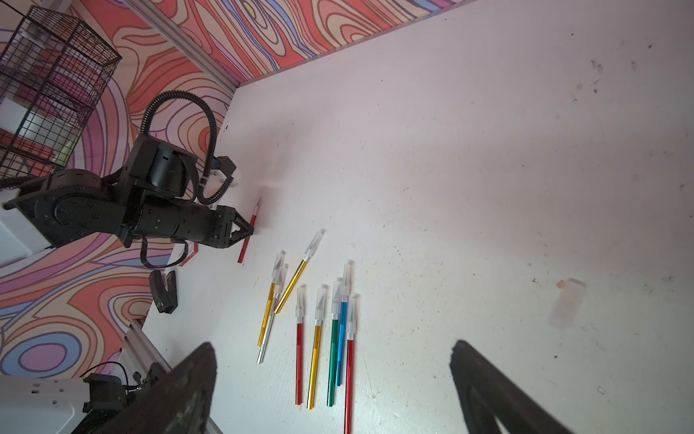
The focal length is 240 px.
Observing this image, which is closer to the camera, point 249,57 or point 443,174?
point 443,174

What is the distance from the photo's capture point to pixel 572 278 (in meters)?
0.22

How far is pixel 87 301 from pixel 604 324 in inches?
36.65

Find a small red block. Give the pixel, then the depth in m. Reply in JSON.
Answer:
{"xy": [190, 255], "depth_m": 0.602}

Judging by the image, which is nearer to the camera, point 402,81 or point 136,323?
point 402,81

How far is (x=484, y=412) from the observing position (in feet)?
0.27

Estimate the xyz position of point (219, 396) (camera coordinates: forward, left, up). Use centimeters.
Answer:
(41.0, 19.4, -28.3)

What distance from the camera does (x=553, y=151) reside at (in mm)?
262

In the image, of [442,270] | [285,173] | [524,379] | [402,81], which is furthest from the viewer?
[285,173]

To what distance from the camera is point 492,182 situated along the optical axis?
286 millimetres

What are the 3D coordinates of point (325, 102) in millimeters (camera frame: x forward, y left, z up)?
(510, 20, 223)

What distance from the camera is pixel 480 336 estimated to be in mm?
247

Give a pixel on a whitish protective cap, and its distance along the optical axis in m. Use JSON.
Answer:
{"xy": [320, 301], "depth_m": 0.359}

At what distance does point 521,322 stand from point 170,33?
3.125 feet

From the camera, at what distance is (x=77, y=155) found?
565 millimetres

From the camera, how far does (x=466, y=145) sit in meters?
0.32

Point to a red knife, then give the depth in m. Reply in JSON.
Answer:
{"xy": [243, 250], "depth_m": 0.501}

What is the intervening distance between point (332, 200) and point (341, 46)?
1.232ft

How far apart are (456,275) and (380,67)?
0.37 m

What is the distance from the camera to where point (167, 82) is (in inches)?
27.06
